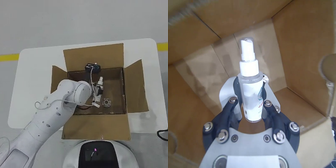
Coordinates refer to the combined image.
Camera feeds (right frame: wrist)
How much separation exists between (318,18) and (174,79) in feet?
1.022

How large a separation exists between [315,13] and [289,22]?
0.062 metres

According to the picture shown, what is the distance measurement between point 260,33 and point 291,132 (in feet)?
0.737

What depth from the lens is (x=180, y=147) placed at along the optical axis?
0.405 ft

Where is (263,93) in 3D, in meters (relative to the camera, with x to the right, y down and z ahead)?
(0.018, 0.015, 0.119)

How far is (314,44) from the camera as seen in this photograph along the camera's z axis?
4.84 inches

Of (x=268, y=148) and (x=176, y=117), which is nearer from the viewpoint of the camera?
(x=268, y=148)

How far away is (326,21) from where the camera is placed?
0.089 m

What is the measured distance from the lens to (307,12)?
0.107 meters

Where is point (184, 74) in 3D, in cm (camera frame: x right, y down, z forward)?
(-18.8, -2.6, 20.3)

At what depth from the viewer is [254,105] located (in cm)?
12.7

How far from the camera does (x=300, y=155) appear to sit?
0.484ft

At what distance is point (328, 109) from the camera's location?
0.147 m

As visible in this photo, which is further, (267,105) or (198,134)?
(198,134)

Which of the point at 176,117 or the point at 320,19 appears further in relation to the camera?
the point at 176,117

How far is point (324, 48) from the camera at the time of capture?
110 mm

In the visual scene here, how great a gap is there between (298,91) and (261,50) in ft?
0.535
